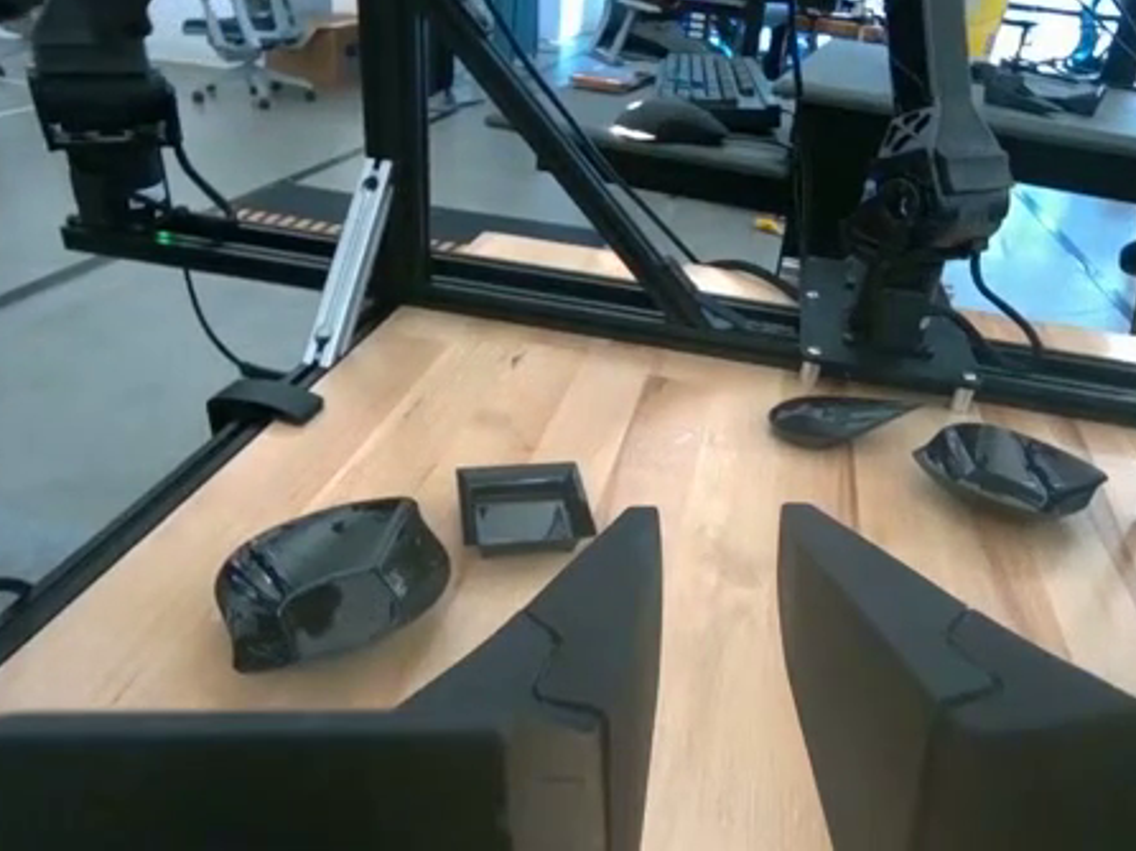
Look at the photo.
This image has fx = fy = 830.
Which is further into the scene, the blob dish at pixel (337, 569) or the square dish at pixel (520, 505)?
square dish
What does the blob dish at pixel (337, 569) measure across? Answer in millimetres. Leave out the unit.
88
